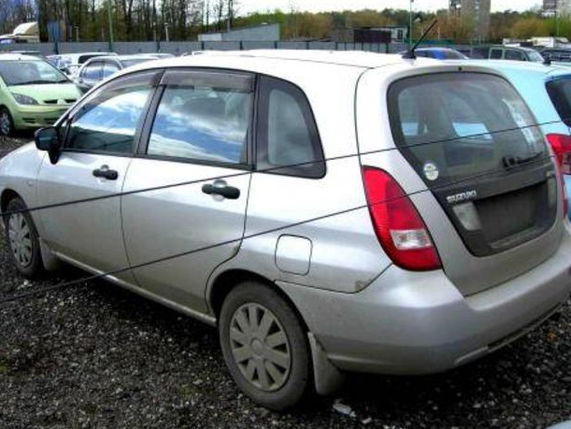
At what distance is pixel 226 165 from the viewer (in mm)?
3411

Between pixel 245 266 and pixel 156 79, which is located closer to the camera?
pixel 245 266

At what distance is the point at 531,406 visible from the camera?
335 cm

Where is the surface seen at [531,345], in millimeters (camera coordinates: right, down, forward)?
(1407, 749, 3982)

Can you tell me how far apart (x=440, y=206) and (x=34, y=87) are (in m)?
12.7

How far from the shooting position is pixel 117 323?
4365 mm

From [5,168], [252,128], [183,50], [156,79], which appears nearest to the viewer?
[252,128]

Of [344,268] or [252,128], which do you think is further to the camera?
[252,128]

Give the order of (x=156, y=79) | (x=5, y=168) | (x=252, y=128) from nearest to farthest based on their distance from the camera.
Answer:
(x=252, y=128), (x=156, y=79), (x=5, y=168)

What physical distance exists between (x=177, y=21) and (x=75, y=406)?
75980 mm

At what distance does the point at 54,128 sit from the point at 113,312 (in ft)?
4.15

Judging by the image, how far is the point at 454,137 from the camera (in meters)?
3.22

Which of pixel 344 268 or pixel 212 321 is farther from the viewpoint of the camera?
pixel 212 321

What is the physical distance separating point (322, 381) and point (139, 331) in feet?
5.20

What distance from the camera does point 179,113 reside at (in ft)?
12.4

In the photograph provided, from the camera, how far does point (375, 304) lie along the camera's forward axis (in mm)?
2794

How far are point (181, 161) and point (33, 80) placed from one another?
12.0 metres

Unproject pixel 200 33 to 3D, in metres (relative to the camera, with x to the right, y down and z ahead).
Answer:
(-9.47, -20.20, 77.83)

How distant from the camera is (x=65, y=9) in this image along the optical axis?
7158 centimetres

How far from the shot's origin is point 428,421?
10.7 ft

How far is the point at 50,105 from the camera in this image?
44.5ft

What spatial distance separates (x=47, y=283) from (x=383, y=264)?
312cm

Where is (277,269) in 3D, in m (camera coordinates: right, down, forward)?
(-0.04, 0.24, 3.05)
